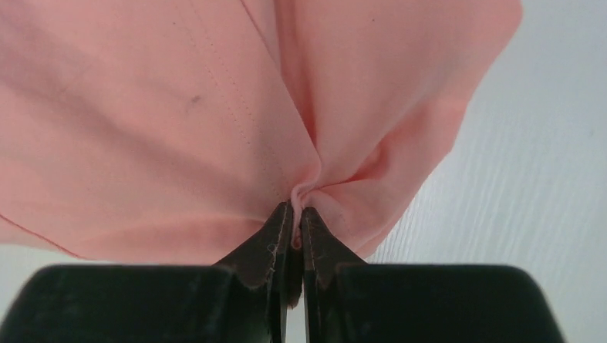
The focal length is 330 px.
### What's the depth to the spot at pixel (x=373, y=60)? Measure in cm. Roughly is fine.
About 14 cm

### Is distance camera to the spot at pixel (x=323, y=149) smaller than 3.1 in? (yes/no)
No

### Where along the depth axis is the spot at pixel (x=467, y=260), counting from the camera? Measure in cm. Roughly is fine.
About 17 cm

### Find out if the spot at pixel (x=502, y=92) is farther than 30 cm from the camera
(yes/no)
No

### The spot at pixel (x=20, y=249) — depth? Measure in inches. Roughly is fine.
About 7 in

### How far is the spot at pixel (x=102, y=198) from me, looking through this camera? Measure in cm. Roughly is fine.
About 16 cm

